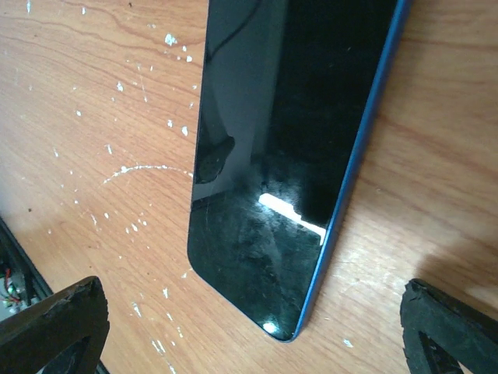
Moving straight along its axis, the tool tip reaches the level of the blue-edged phone seen at x=280, y=156 after 3.0 cm.
For a straight-on approach to the blue-edged phone seen at x=280, y=156, shift the end effector 0.9 cm to the right and 3.3 cm up.
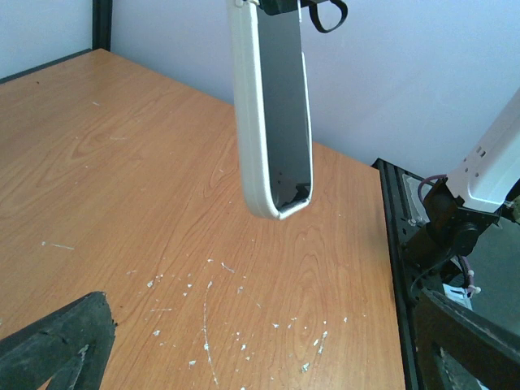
Moving straight along its axis, the tool tip reaches the level of the case seen at x=272, y=114 after 8.8 cm.
For a straight-on approach to the case seen at x=272, y=114, shift the end effector 0.5 cm to the right and 4.2 cm up.
